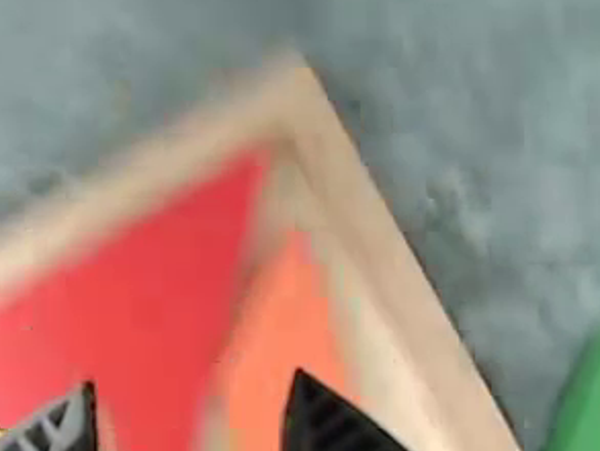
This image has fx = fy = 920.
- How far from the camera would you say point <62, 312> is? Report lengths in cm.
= 17.7
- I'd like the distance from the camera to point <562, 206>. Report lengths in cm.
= 21.1
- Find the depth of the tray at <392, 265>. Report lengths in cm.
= 19.5
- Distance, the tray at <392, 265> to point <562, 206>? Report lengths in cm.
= 4.3
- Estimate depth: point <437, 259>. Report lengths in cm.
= 20.5
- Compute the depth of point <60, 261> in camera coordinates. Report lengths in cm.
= 17.7
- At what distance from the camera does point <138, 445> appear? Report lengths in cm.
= 18.1
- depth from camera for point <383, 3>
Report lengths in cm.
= 20.0
